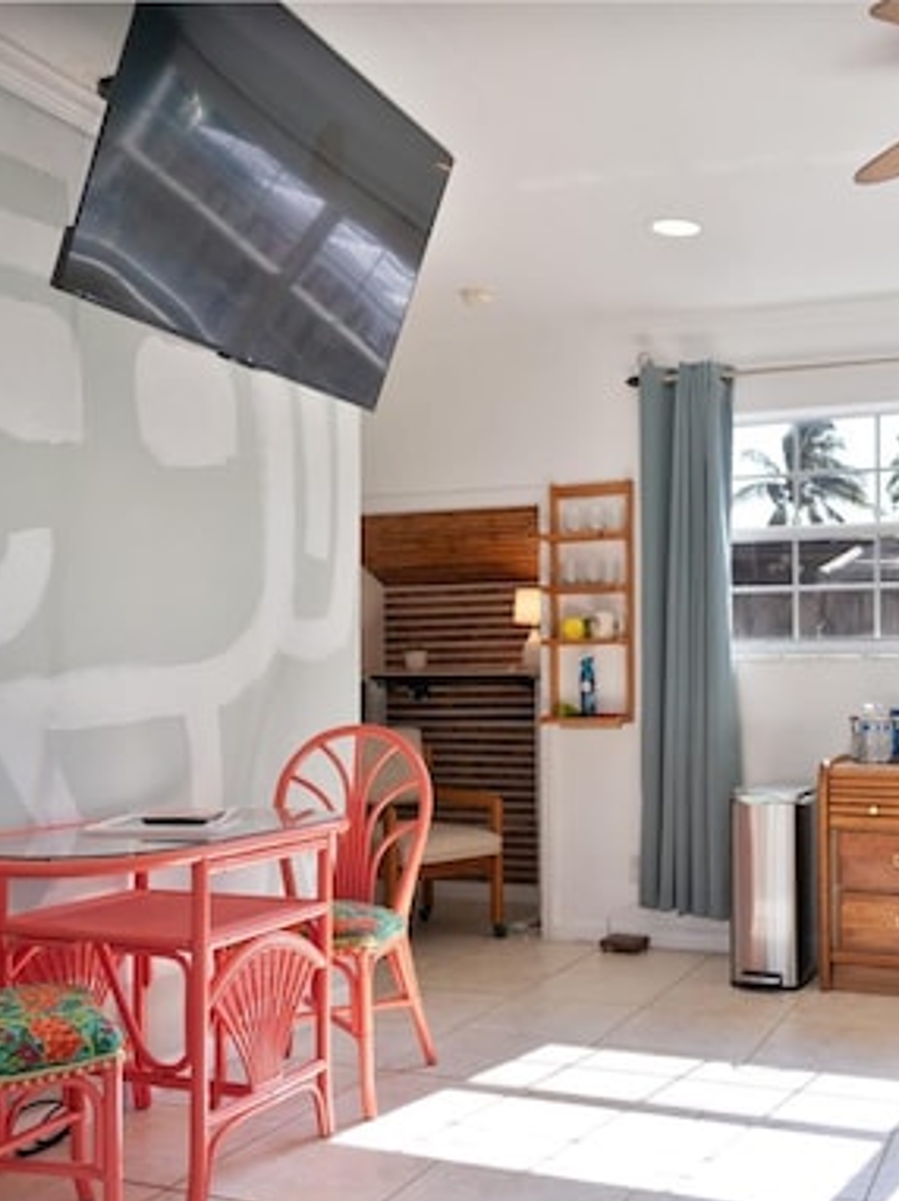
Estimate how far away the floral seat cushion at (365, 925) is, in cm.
336.9
